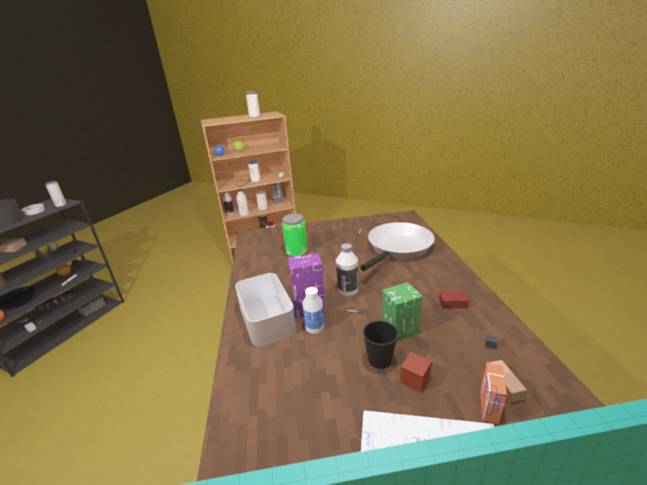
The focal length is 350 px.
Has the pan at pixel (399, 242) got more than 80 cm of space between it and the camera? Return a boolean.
True
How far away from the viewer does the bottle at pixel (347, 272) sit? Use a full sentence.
In this image, the depth of the bottle at pixel (347, 272) is roughly 103.3 cm.
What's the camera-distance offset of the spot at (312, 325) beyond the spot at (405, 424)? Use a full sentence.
The spot at (312, 325) sits deeper in the scene than the spot at (405, 424), by 25.7 cm.
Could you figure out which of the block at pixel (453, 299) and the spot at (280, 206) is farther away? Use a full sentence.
Of the block at pixel (453, 299) and the spot at (280, 206), the one with the larger depth is the spot at (280, 206).
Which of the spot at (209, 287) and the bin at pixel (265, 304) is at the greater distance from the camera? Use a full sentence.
Depth comparison of the spot at (209, 287) and the bin at pixel (265, 304): the farther is the spot at (209, 287).
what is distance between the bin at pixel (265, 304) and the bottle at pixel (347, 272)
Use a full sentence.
The estimated distance from the bottle at pixel (347, 272) to the bin at pixel (265, 304) is 26.6 cm.
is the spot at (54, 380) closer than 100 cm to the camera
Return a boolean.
False
